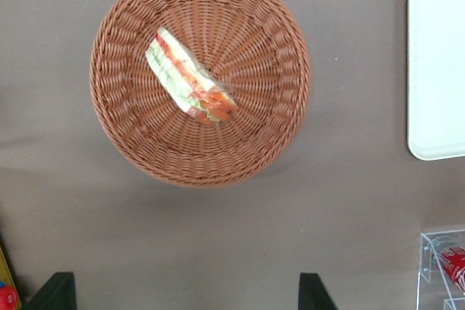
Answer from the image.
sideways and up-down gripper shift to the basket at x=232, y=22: Right: 3.3 cm and up: 17.6 cm.
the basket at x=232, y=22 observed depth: 52.5 cm.
